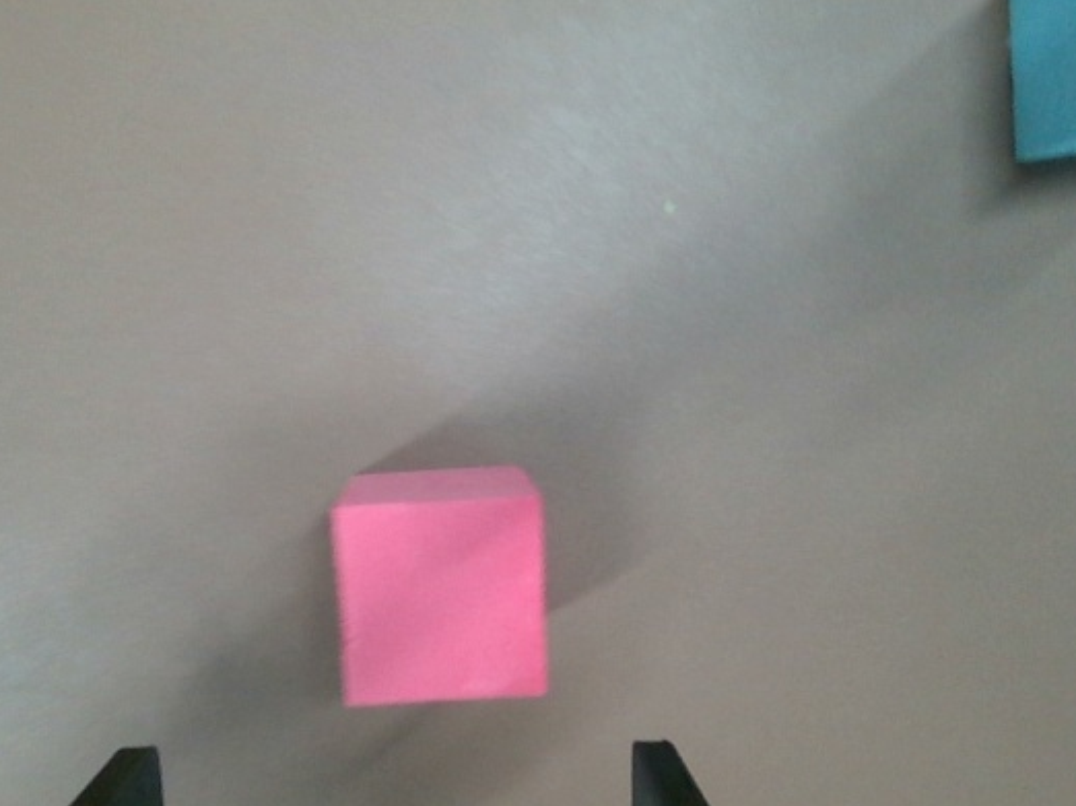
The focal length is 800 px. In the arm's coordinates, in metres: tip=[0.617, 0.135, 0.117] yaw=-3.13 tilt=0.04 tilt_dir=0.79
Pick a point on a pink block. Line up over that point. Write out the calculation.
Pink block: pixel (435, 547)
Where the gripper would land: (418, 638)
Offset right in the image ~ 0.005 m
Offset up in the image ~ 0.026 m
Image right, in the arm's axes = (cos(yaw), sin(yaw)) = (cos(-3.13), sin(-3.13)) = (-1.000, -0.012)
Image up, in the arm's axes = (-sin(yaw), cos(yaw)) = (0.012, -1.000)
Move = offset right * image right + offset up * image up = 0.005 * (-1.000, -0.012) + 0.026 * (0.012, -1.000) = (-0.005, -0.026) m
Target = tip + move = (0.617, 0.135) + (-0.005, -0.026) = (0.612, 0.109) m
Distance to move = sqrt((-0.005)**2 + (-0.026)**2) = 0.026 m
Lined up before moving (within 0.02 m)? 0.026 >= 0.02, so no
